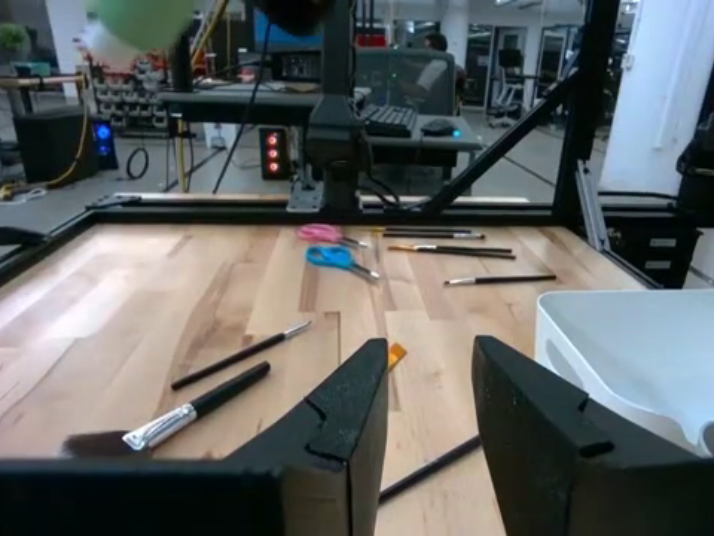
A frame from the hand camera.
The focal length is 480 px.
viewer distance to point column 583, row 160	714 millimeters.
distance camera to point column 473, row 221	746 millimeters.
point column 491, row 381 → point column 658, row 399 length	345 millimeters.
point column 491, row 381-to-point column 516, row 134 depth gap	624 millimeters.
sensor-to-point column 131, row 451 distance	299 millimeters.
